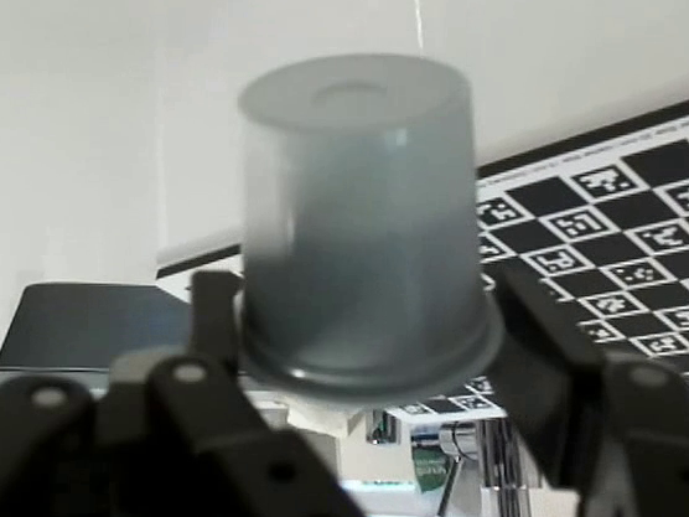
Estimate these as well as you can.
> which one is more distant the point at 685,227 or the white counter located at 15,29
The point at 685,227, by depth.
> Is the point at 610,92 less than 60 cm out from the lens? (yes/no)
Yes.
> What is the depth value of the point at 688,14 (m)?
Roughly 0.228 m.
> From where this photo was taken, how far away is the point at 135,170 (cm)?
Its depth is about 30.4 cm.
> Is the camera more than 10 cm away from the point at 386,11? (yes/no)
Yes.
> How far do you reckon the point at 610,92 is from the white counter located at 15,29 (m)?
~0.164 m
